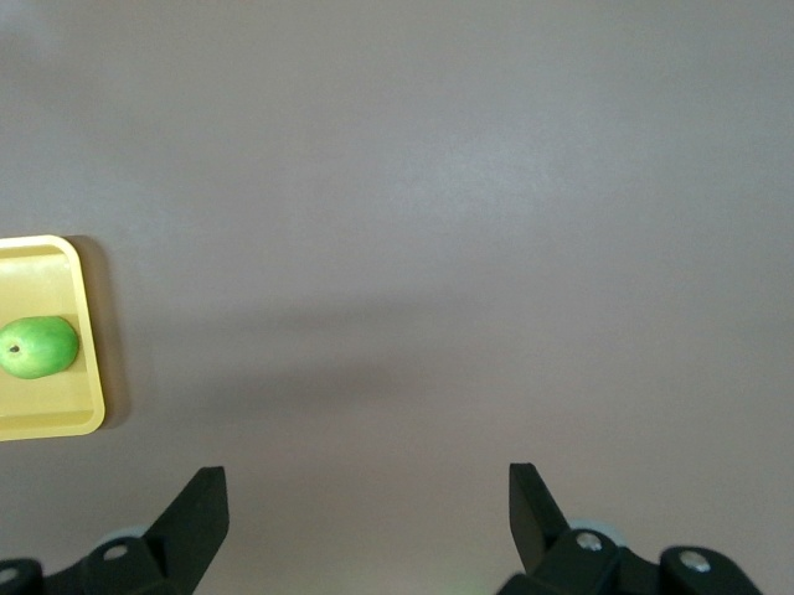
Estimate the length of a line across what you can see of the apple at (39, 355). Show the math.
Physical size ~ 7.5 cm
Edge pixels: (39, 316), (39, 377)
Size in pixels = 377 - 316 = 61 px
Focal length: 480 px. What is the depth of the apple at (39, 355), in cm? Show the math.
Distance = focal length * physical size / size in pixels = 480 * 7.5 / 61 = 59.0 cm
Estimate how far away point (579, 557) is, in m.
0.099
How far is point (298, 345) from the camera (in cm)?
63.2
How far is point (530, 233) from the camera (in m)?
0.600
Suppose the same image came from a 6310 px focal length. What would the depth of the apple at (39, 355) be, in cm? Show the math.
Distance = focal length * physical size / size in pixels = 6310 * 7.5 / 61 = 775.8 cm
